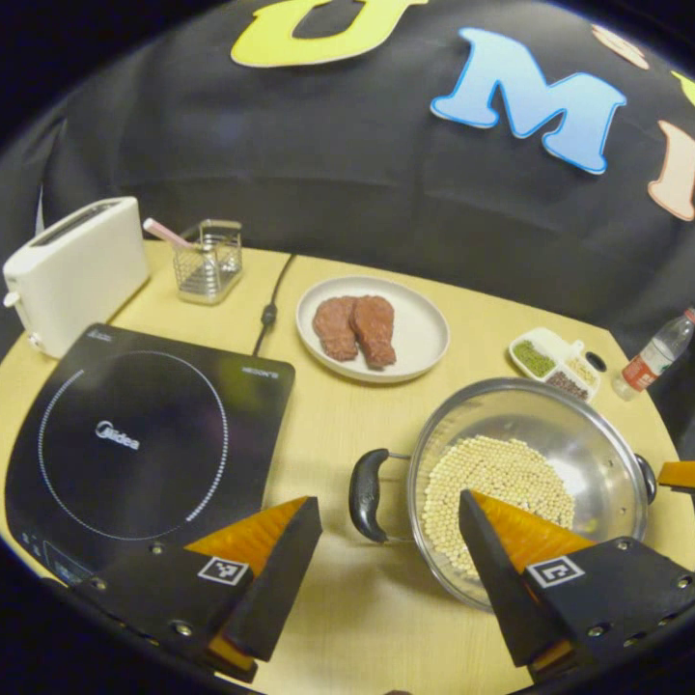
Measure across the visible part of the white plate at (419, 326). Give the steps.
Real span ≈ 21.9 cm
Opposite edges: (297, 313), (447, 346)
Span in pixels = √((447 - 297)² + (346 - 313)²) = 154 px
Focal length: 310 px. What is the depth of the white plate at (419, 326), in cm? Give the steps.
Distance = focal length · real span / span in pixels = 310 · 21.9 / 154 = 44.1 cm
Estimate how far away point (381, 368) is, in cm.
39.6
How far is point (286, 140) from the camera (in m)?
0.40
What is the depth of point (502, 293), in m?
0.66
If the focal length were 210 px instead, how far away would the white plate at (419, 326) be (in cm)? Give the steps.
Distance = focal length · real span / span in pixels = 210 · 21.9 / 154 = 29.9 cm
